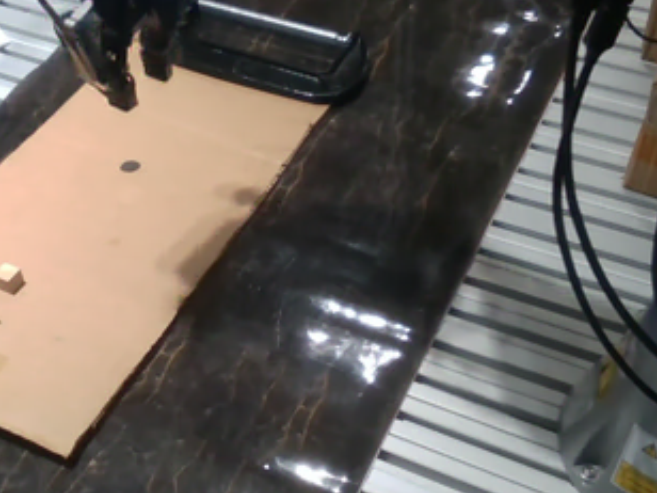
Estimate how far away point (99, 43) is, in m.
0.788
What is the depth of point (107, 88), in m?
0.810
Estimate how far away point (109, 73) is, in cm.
79.3
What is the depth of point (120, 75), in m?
0.796
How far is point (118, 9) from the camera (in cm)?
76.2
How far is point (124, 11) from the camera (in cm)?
76.0
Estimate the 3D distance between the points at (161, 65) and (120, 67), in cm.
6.6
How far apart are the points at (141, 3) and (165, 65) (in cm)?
7.5
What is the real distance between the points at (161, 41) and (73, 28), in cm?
10.9
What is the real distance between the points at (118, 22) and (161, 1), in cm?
4.5
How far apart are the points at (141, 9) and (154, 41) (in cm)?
5.3
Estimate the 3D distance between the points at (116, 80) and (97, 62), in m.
0.039
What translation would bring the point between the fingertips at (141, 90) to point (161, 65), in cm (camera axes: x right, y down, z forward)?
1.6, -2.2, 0.1
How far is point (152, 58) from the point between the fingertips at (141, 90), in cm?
3.0
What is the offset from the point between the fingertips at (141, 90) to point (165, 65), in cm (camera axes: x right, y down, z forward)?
2.1, -2.2, -0.2
